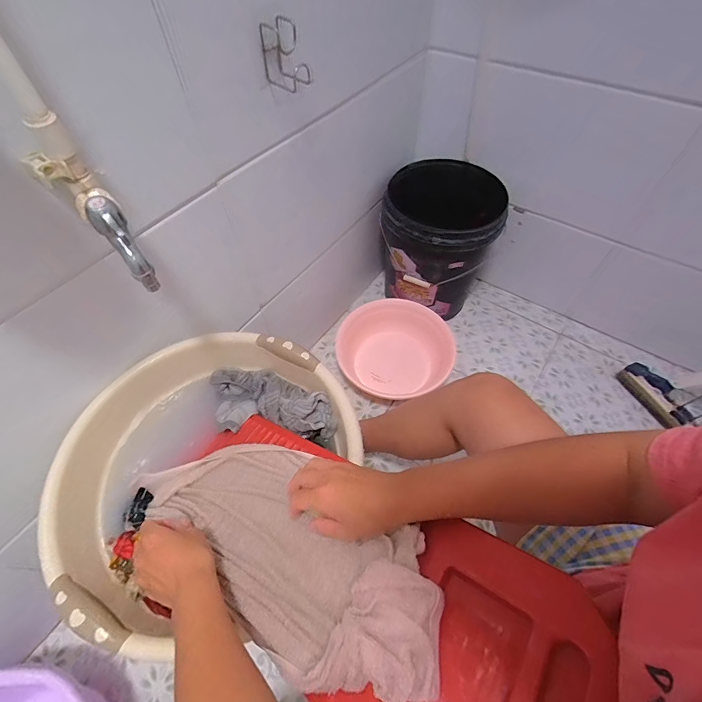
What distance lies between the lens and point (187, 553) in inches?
15.17

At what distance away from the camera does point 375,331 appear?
1083mm

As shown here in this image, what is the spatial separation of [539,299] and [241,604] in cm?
116.3

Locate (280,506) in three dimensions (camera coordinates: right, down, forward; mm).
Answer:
(-86, 188, 437)

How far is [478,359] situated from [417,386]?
8.28 inches

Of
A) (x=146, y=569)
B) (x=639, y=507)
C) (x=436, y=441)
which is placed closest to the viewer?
(x=639, y=507)

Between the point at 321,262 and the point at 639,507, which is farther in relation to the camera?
the point at 321,262

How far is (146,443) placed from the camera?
584 millimetres

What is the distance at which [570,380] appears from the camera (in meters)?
1.039

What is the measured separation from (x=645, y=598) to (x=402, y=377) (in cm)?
81.5

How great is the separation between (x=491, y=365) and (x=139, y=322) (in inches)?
35.69

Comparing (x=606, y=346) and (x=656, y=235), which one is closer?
(x=656, y=235)

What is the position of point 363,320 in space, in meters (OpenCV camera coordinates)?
(0.037, -0.092, 1.085)

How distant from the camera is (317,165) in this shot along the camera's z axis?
1100 millimetres

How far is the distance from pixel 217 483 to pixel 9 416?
28.94 inches

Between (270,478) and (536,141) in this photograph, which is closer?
(270,478)

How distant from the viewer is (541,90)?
829 millimetres

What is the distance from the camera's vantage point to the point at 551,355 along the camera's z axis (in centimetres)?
108.9

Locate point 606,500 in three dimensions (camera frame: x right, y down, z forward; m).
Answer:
(0.225, 0.131, 0.318)

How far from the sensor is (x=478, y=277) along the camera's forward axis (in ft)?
4.200

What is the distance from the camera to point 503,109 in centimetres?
94.1

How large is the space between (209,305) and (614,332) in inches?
47.86

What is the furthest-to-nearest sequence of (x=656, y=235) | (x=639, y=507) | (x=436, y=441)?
(x=656, y=235)
(x=436, y=441)
(x=639, y=507)
